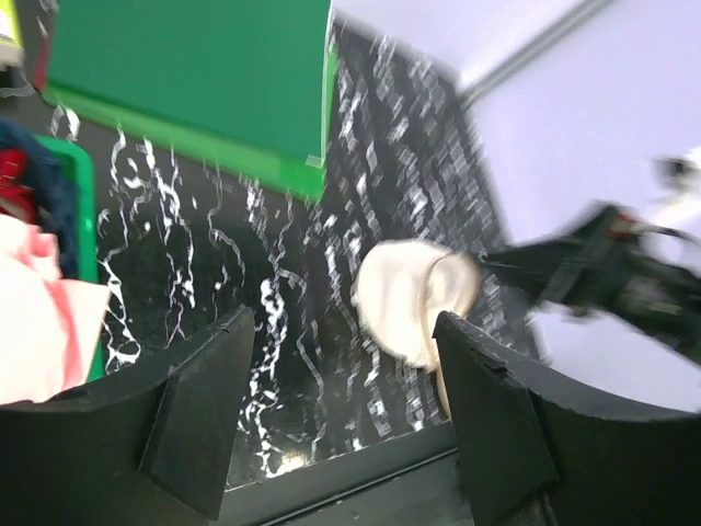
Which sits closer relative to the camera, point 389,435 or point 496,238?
point 389,435

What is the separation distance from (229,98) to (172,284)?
0.788 feet

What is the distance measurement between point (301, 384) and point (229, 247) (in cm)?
17.0

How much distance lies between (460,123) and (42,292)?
830 mm

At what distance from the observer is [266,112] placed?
54.0 cm

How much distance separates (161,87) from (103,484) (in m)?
0.489

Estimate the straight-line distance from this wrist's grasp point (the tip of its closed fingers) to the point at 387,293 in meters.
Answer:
0.387

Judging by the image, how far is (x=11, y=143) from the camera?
28.2 cm

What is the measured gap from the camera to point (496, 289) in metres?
0.781

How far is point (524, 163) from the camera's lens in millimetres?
924

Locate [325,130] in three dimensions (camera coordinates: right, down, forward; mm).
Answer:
(-37, -191, 597)

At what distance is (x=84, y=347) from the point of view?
295mm

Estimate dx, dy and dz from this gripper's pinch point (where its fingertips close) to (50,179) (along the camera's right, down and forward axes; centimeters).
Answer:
(-20.1, -7.8, 13.5)

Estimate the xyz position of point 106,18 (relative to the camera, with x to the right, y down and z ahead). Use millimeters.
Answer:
(-251, -255, 432)

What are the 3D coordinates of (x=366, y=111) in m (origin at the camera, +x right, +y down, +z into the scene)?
(0.024, -0.261, 0.713)

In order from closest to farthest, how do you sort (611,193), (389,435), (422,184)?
(389,435) → (422,184) → (611,193)

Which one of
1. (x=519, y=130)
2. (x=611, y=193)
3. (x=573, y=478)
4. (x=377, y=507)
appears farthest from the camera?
(x=519, y=130)

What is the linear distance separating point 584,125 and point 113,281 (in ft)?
2.825

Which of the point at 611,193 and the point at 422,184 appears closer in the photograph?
the point at 422,184

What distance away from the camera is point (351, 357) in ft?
1.713

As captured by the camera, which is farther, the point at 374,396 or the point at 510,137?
the point at 510,137

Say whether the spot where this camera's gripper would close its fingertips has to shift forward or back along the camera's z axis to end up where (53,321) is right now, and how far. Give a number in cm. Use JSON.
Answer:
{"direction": "forward", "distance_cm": 13.8}

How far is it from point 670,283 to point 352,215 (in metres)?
0.390

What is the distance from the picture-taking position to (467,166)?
864mm

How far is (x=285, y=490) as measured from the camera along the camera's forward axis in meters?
0.420

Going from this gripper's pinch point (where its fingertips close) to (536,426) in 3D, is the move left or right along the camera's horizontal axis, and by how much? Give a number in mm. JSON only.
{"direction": "right", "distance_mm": 33}

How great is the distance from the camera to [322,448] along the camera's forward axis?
45.7 cm
